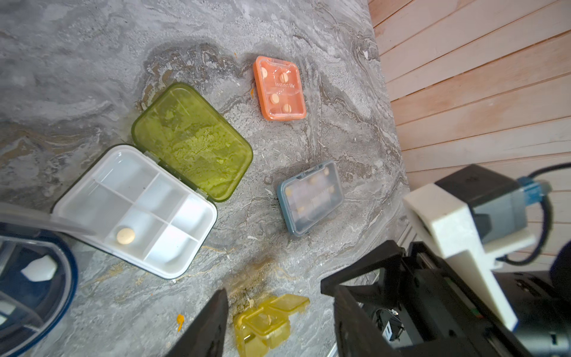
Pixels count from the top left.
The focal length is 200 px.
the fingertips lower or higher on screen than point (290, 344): Higher.
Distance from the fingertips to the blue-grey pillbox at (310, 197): 171 mm.
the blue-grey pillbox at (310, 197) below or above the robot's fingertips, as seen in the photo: Above.
